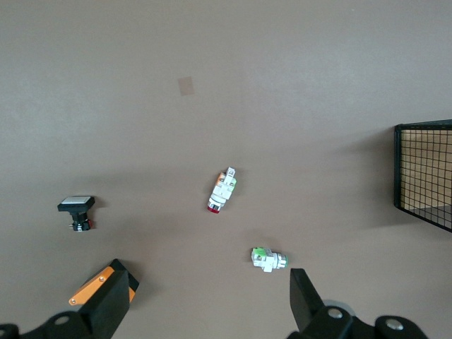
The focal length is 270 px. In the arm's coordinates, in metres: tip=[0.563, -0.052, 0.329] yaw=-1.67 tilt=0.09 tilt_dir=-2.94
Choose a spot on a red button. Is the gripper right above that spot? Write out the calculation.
Red button: at (222, 191)
Where the gripper would land: (217, 174)
Error right in the picture ≈ 0.008 m
Error up in the picture ≈ -0.022 m
Picture right, in the arm's axes = (cos(yaw), sin(yaw)) = (cos(-1.67), sin(-1.67)) = (-0.099, -0.995)
Picture up, in the arm's axes = (-sin(yaw), cos(yaw)) = (0.995, -0.099)
Move = error right · picture right + error up · picture up = 0.008 · (-0.099, -0.995) + (-0.022) · (0.995, -0.099) = (-0.023, -0.006) m
New position = tip + move = (0.563, -0.052) + (-0.023, -0.006) = (0.540, -0.058) m
Length of the move = √((-0.023)² + (-0.006)²) = 0.024 m
Lined up (within 0.02 m)? 0.024 ≥ 0.02, so no
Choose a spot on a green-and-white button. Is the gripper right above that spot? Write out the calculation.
Green-and-white button: at (268, 259)
Where the gripper would land: (217, 174)
Error right in the picture ≈ 0.087 m
Error up in the picture ≈ -0.150 m
Picture right, in the arm's axes = (cos(yaw), sin(yaw)) = (cos(-1.67), sin(-1.67)) = (-0.099, -0.995)
Picture up, in the arm's axes = (-sin(yaw), cos(yaw)) = (0.995, -0.099)
Move = error right · picture right + error up · picture up = 0.087 · (-0.099, -0.995) + (-0.150) · (0.995, -0.099) = (-0.158, -0.072) m
New position = tip + move = (0.563, -0.052) + (-0.158, -0.072) = (0.405, -0.124) m
Length of the move = √((-0.158)² + (-0.072)²) = 0.174 m
Lined up (within 0.02 m)? 0.174 ≥ 0.02, so no
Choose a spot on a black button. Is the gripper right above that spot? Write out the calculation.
Black button: at (76, 211)
Where the gripper would land: (217, 174)
Error right in the picture ≈ -0.241 m
Error up in the picture ≈ -0.050 m
Picture right, in the arm's axes = (cos(yaw), sin(yaw)) = (cos(-1.67), sin(-1.67)) = (-0.099, -0.995)
Picture up, in the arm's axes = (-sin(yaw), cos(yaw)) = (0.995, -0.099)
Move = error right · picture right + error up · picture up = -0.241 · (-0.099, -0.995) + (-0.050) · (0.995, -0.099) = (-0.026, 0.245) m
New position = tip + move = (0.563, -0.052) + (-0.026, 0.245) = (0.537, 0.193) m
Length of the move = √((-0.026)² + 0.245²) = 0.246 m
Lined up (within 0.02 m)? 0.246 ≥ 0.02, so no
